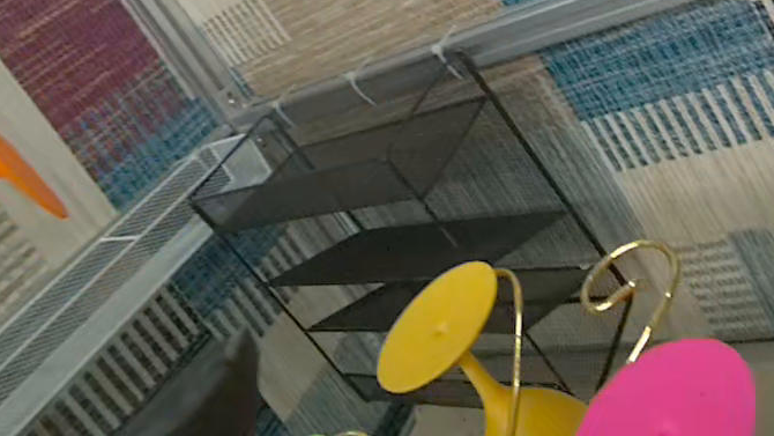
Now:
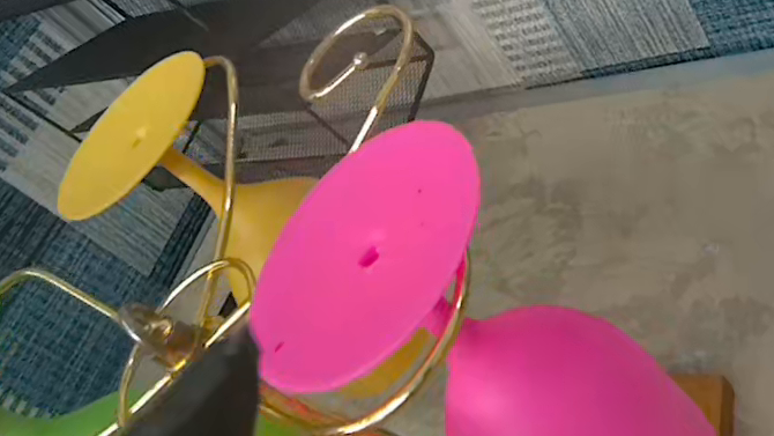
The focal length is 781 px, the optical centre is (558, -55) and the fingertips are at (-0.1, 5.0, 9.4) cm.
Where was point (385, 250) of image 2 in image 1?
out of view
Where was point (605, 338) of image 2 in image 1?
out of view
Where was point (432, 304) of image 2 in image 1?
out of view
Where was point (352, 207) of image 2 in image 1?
[643, 401]
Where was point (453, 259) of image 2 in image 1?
out of view
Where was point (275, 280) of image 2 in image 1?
out of view
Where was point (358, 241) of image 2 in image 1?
[652, 428]
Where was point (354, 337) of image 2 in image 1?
out of view
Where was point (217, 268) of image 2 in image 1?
out of view
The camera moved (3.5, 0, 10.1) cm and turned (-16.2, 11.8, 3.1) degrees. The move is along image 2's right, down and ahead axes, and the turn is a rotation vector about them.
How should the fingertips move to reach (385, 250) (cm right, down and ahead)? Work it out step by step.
In image 1: out of view, so can't triangulate
Depth ≈ 21.7 cm
Right of the camera ≈ -4.8 cm
Down from the camera ≈ 7.9 cm
Offset = (right, down, depth) - fingertips = (-4.8, 7.9, 21.7) - (-0.1, 5.0, 9.4) = (-4.7, 2.9, 12.3) cm
Between the fingers? no
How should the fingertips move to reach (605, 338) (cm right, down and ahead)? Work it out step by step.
In image 1: out of view, so can't triangulate
Depth ≈ 27.5 cm
Right of the camera ≈ 1.7 cm
Down from the camera ≈ 12.9 cm
Offset = (right, down, depth) - fingertips = (1.7, 12.9, 27.5) - (-0.1, 5.0, 9.4) = (1.8, 7.9, 18.1) cm
Between the fingers? no
